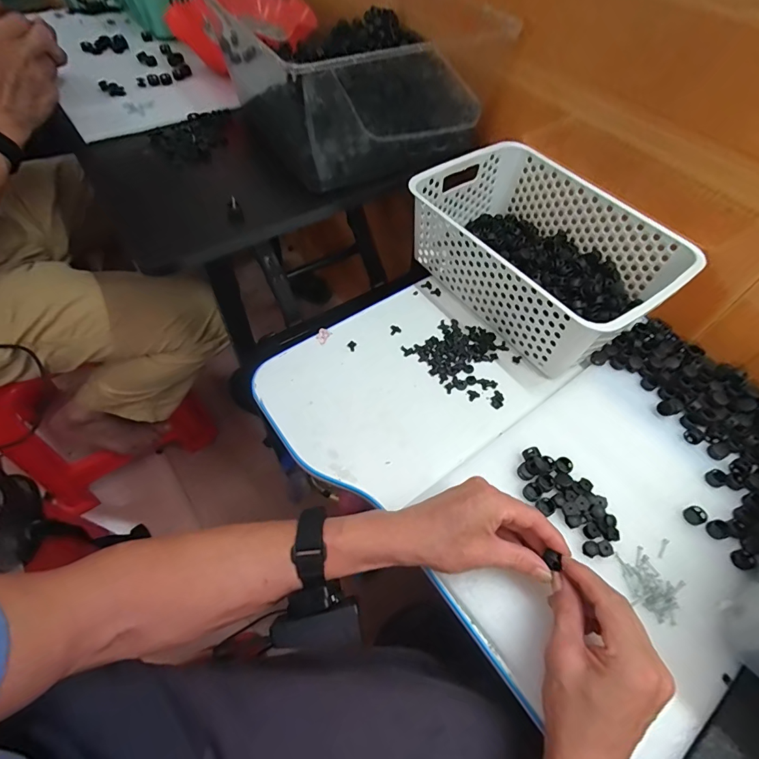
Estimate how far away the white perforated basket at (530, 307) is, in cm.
53.7
